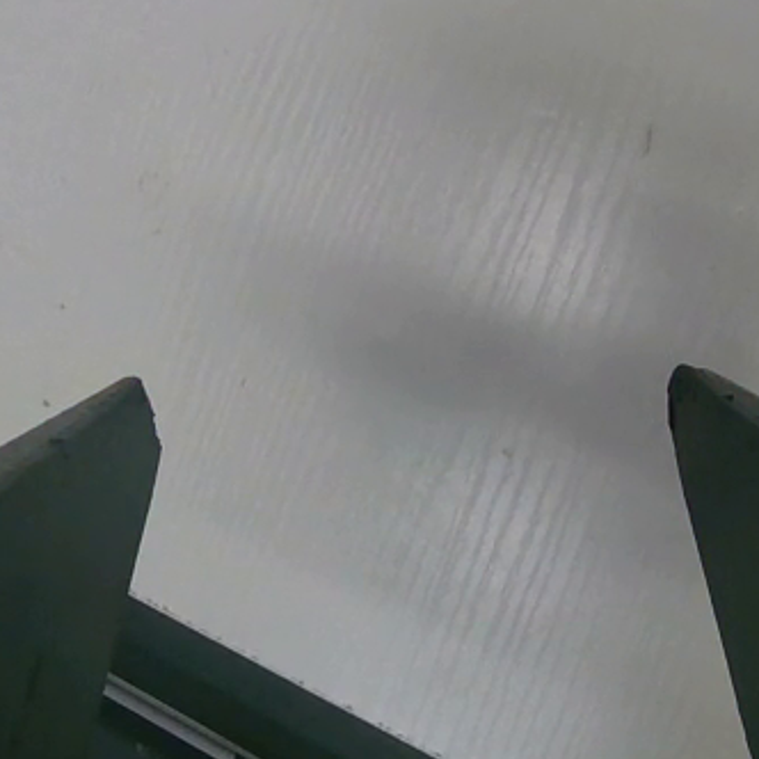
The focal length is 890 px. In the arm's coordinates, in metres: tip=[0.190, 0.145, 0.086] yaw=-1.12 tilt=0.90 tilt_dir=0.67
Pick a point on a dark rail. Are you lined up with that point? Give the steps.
Dark rail: pixel (282, 732)
Spot straight below the gripper: (496, 356)
Gap right in the picture ≈ -0.062 m
Gap up in the picture ≈ -0.109 m
Picture right, in the arm's axes = (cos(yaw), sin(yaw)) = (cos(-1.12), sin(-1.12)) = (0.436, -0.900)
Picture up, in the arm's axes = (-sin(yaw), cos(yaw)) = (0.900, 0.436)
Move = gap right × picture right + gap up × picture up = -0.062 × (0.436, -0.900) + (-0.109) × (0.900, 0.436) = (-0.125, 0.008) m
Target = tip + move = (0.190, 0.145) + (-0.125, 0.008) = (0.065, 0.153) m
Length of the move = √((-0.125)² + 0.008²) = 0.125 m
Lined up (within 0.02 m)? 0.125 ≥ 0.02, so no
